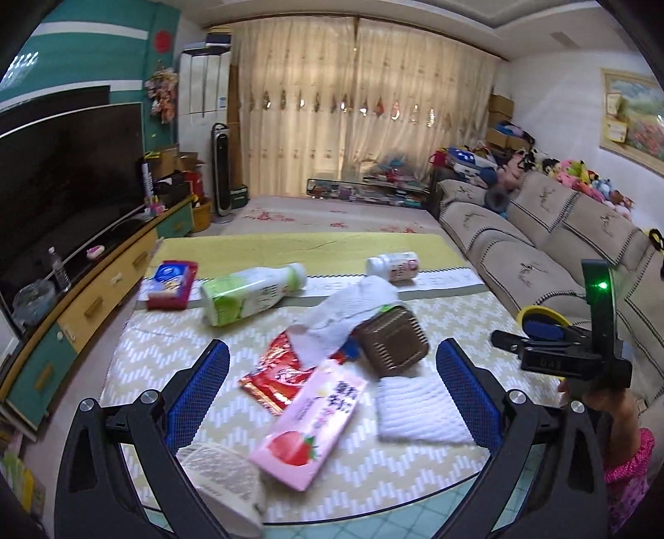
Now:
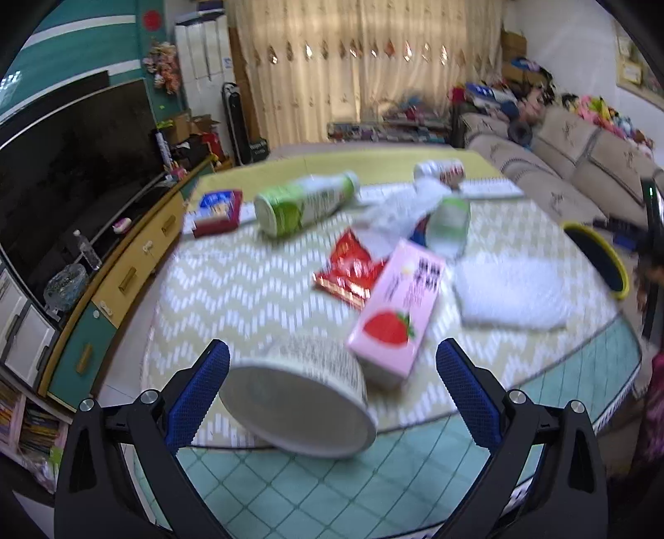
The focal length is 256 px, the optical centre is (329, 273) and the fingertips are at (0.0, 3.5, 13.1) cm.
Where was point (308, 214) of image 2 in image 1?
[248, 308]
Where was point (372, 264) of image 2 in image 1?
[299, 372]
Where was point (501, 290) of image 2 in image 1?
[422, 408]
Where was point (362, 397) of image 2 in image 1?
[253, 507]
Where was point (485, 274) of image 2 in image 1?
[407, 392]
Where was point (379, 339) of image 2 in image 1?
[280, 459]
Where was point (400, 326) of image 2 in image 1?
[302, 448]
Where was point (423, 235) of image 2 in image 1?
[359, 341]
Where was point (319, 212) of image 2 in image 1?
[260, 307]
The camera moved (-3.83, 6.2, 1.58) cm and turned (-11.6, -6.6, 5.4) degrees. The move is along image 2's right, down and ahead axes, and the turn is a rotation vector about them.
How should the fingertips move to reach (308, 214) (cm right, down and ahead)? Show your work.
Same point in image 1: (248, 308)
Lens distortion: too large to triangulate
Depth by eye ~ 31.0 cm
Right of the camera ~ -2.7 cm
Down from the camera ~ -7.4 cm
From the fingertips = (right, down, depth) - fingertips = (-2.7, -7.4, 31.0) - (0.0, 3.5, 13.1) = (-2.7, -10.9, 17.9) cm
Between the fingers? no
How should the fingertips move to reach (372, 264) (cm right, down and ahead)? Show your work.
Same point in image 1: (299, 372)
Lens distortion: too large to triangulate
Depth by eye ~ 26.2 cm
Right of the camera = (x - centre x) * depth / focal length = (372 - 329) * 26.2 / 256 = 4.4 cm
Down from the camera = (y - centre y) * depth / focal length = (264 - 273) * 26.2 / 256 = -0.9 cm
From the fingertips = (right, down, depth) - fingertips = (4.4, -0.9, 26.2) - (0.0, 3.5, 13.1) = (4.4, -4.4, 13.1) cm
Between the fingers? no
